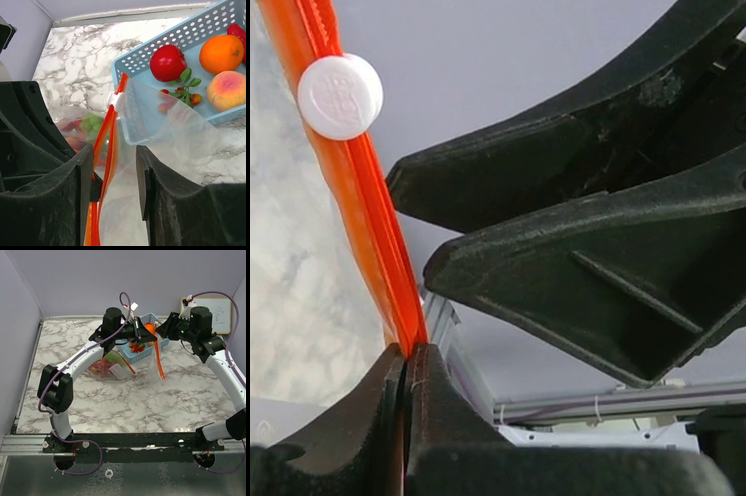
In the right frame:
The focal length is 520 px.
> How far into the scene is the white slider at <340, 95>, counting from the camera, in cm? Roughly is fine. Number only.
10
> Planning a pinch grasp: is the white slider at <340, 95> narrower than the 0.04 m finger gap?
Yes.
